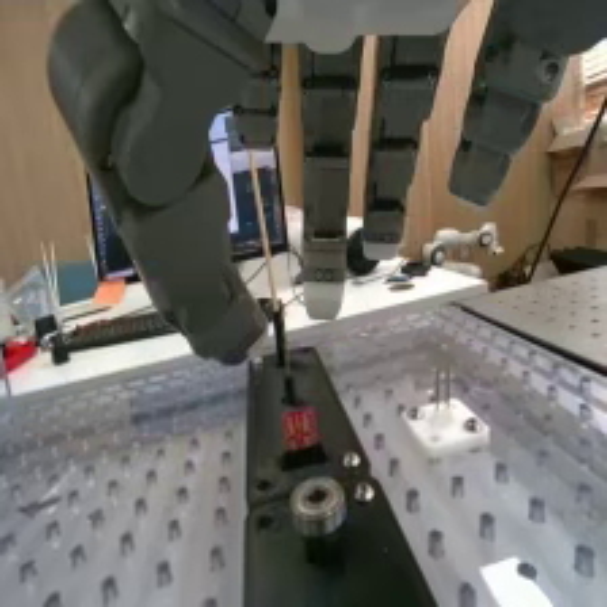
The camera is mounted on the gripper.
Prompt: Is there a black bar in view? (Y/N)
Response: Y

Prompt: Point to a round metal bearing, then give the depth in millimetres.
Response: (318, 505), 154 millimetres

